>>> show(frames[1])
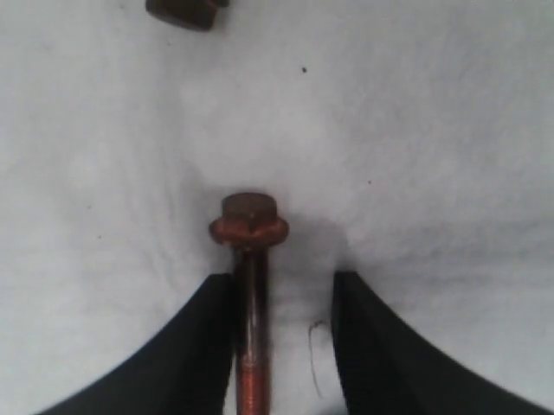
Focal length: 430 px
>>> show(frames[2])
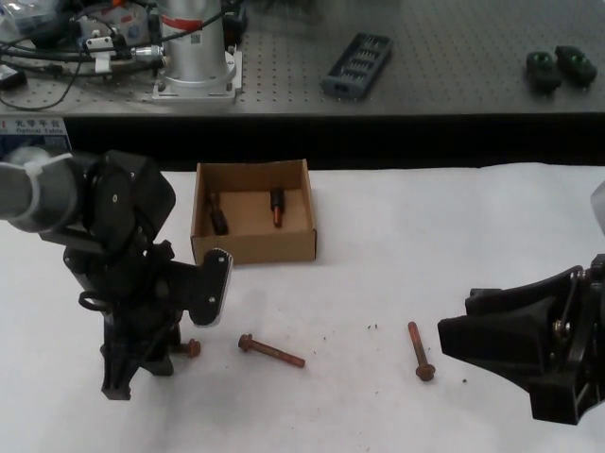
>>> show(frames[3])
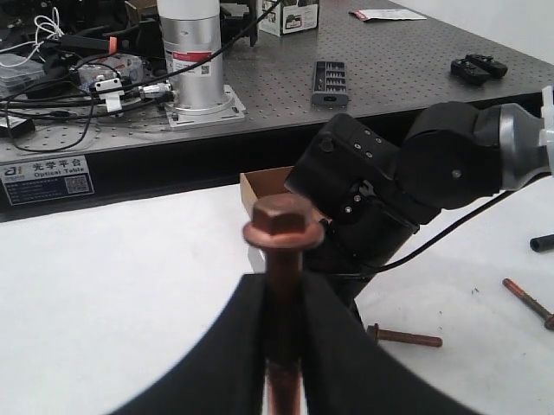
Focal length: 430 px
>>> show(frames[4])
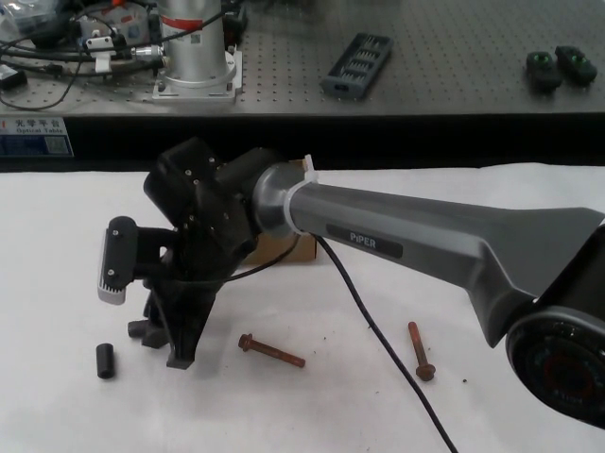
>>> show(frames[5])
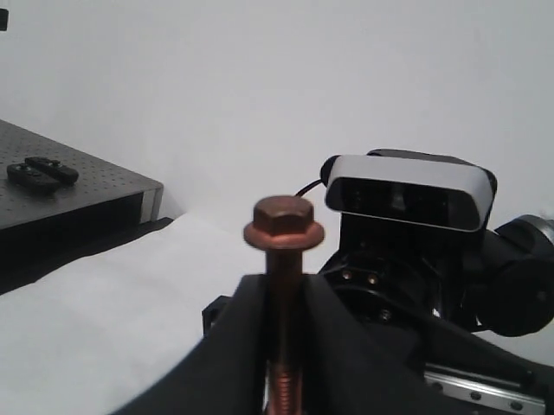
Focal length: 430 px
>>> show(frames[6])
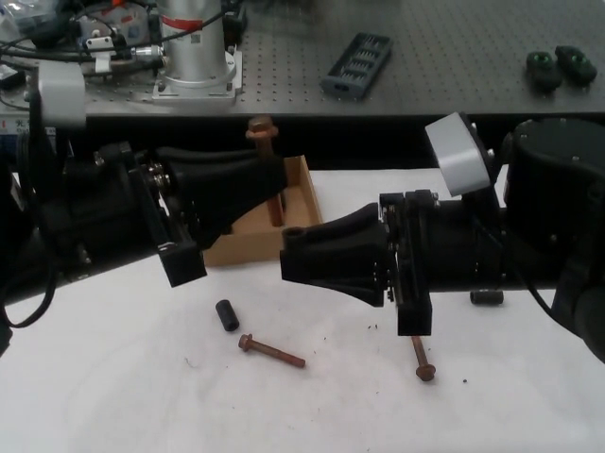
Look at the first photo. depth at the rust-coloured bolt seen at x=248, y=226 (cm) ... 11
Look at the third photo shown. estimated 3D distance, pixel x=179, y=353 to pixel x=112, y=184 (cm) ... 35
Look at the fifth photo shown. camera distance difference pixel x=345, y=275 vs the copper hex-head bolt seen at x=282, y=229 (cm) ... 11
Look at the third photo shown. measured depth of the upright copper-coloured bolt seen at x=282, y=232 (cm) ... 10
